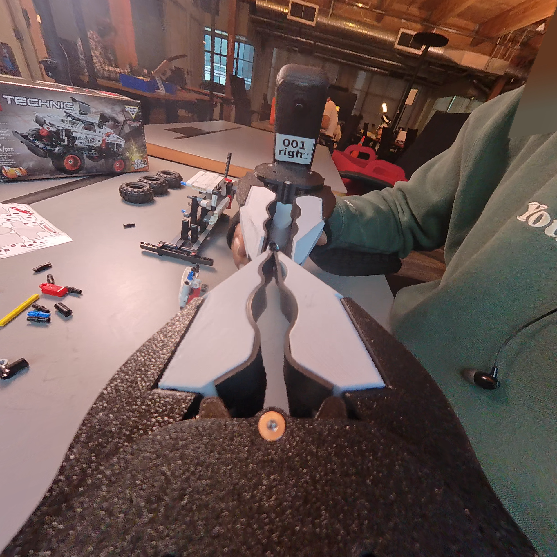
The printed sheet located at (27, 229) farther than the point at (443, 383) by? 10.4 centimetres
Can you see whether the small subassembly located at (190, 286) or the point at (491, 456) is farther from the camera? the small subassembly located at (190, 286)
Of the point at (1, 385) and the point at (397, 294), which has the smaller depth? the point at (1, 385)
Range to the point at (480, 290)? 20.4 centimetres
is the point at (147, 119) closer than 600 centimetres to the camera
Reply YES or NO. YES
